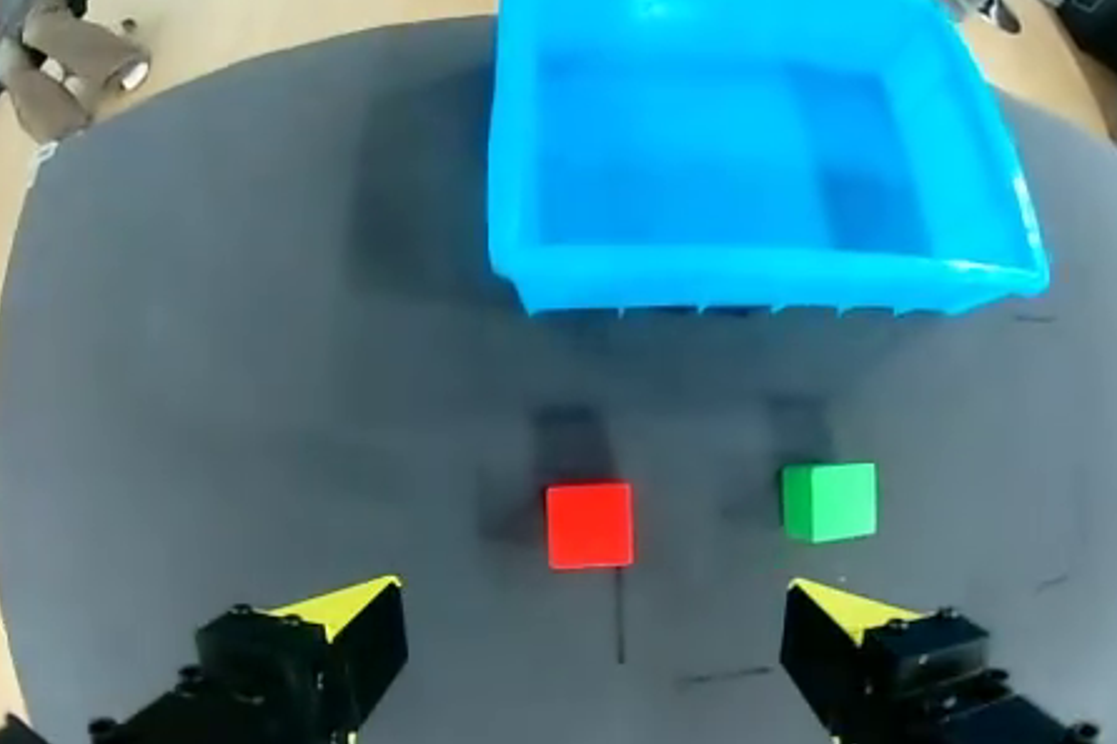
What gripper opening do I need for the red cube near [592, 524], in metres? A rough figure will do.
Around 0.03 metres, I'd say.
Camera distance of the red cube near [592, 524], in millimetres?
Estimated at 181 millimetres.
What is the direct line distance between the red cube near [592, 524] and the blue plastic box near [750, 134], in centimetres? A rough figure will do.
Just about 20 centimetres.
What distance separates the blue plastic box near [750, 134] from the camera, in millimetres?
Roughly 231 millimetres.
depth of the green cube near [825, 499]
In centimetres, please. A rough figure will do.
The green cube near [825, 499] sits about 19 centimetres away.
